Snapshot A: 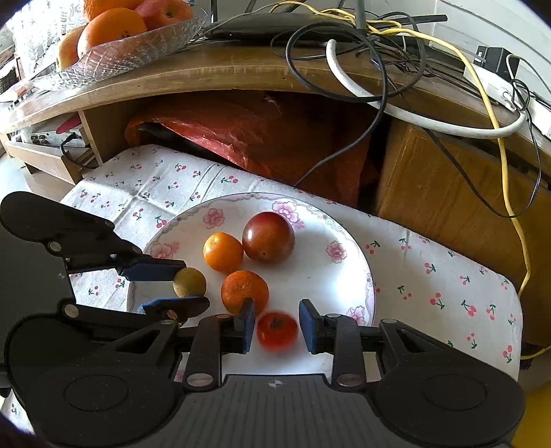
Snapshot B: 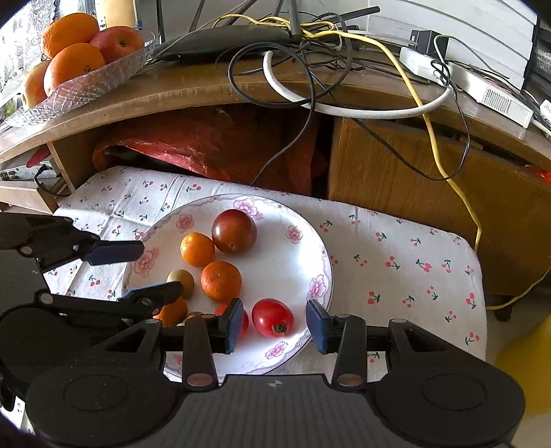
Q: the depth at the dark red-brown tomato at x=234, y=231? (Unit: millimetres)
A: ~223 millimeters
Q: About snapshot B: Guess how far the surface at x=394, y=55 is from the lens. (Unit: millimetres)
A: ~368 millimeters
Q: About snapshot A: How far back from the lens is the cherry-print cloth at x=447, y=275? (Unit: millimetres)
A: ~196 millimeters
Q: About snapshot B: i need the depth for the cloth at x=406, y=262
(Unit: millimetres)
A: ~234 millimeters
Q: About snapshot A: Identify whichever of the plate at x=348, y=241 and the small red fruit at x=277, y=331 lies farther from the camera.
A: the plate
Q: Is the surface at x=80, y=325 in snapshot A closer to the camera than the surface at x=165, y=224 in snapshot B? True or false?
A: true
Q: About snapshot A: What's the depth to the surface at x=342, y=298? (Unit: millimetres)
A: ~185 millimeters
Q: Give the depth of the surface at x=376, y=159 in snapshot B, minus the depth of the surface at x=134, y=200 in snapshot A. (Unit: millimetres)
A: -42 millimeters
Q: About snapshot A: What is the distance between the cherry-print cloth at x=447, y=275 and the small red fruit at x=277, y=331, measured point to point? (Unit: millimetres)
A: ~165 millimeters
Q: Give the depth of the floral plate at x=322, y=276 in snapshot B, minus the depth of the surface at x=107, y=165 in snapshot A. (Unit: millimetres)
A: -105 millimeters
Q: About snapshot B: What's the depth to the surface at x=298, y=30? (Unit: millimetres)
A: ~254 millimeters
